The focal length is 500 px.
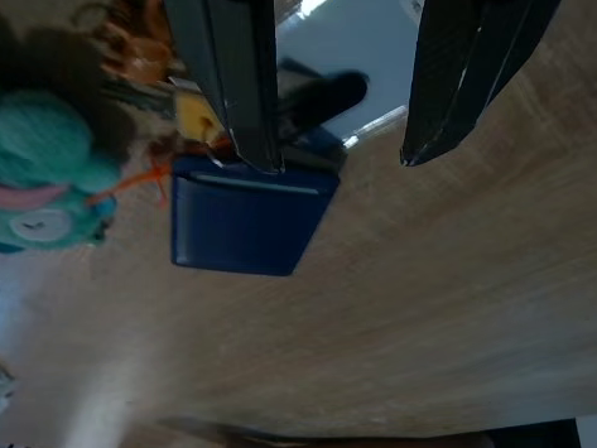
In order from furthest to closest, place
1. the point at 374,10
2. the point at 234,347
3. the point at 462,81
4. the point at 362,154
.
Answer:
1. the point at 234,347
2. the point at 362,154
3. the point at 374,10
4. the point at 462,81

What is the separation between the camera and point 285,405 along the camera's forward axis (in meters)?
0.514

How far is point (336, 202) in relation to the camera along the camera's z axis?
0.750ft

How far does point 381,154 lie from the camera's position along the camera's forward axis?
20.2 centimetres

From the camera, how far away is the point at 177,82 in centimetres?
17.4

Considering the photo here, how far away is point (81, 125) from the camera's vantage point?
0.583 ft

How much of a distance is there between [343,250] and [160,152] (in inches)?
4.11

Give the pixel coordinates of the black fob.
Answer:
(323,95)

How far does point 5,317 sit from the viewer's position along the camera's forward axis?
1.293 ft

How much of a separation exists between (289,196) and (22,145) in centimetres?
10.3

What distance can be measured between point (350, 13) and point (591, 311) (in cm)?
23.3

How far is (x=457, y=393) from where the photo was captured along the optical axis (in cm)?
43.3

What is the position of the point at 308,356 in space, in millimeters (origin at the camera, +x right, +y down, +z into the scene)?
(8, 104, 390)

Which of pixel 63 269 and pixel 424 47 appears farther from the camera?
pixel 63 269

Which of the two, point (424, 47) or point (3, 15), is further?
point (3, 15)

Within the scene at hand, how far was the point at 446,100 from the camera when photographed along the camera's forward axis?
8.3 cm

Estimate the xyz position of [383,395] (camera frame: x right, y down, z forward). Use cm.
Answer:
(7.8, 15.9, 45.9)

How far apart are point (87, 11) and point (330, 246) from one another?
0.153m
